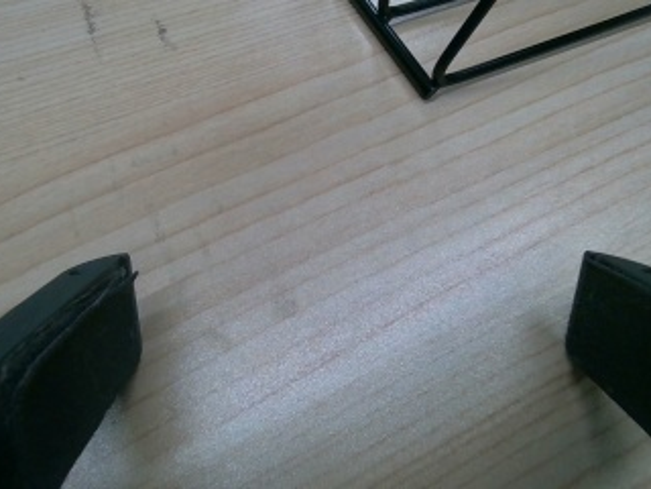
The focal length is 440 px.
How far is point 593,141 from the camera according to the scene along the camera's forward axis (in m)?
0.13

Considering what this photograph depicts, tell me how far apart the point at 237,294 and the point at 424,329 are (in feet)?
0.14

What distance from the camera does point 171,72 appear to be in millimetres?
134

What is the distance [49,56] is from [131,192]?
0.06 m

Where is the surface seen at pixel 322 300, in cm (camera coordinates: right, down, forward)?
(-0.1, 1.3, 10.4)

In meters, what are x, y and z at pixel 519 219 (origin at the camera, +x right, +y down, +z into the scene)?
(0.050, -0.006, 0.115)

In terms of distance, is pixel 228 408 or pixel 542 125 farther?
pixel 542 125

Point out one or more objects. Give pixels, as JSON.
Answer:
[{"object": "black wire rack", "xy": [442, 62]}]

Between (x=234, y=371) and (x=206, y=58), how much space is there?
0.319 feet

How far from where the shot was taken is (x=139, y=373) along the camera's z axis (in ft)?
0.31

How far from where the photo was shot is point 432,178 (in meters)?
0.12

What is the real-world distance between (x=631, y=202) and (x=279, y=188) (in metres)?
0.09

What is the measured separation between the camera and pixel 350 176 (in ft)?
0.39

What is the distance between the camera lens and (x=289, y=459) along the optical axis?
8.9 cm

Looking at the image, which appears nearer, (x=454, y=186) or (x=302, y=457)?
(x=302, y=457)

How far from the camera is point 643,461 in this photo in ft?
0.30

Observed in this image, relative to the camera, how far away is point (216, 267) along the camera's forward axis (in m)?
0.11

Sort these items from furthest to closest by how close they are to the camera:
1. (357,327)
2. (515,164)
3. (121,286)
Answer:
(515,164) → (357,327) → (121,286)
